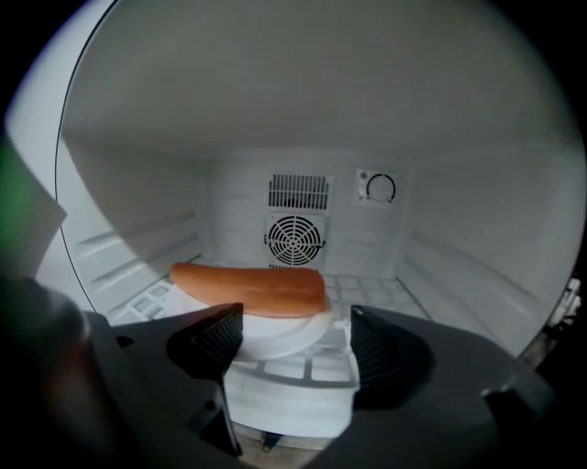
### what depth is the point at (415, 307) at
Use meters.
0.140

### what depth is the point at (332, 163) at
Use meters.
0.186

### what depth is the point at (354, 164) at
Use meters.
0.183

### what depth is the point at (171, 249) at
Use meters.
0.174

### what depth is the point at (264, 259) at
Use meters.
0.227

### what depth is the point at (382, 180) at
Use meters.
0.183

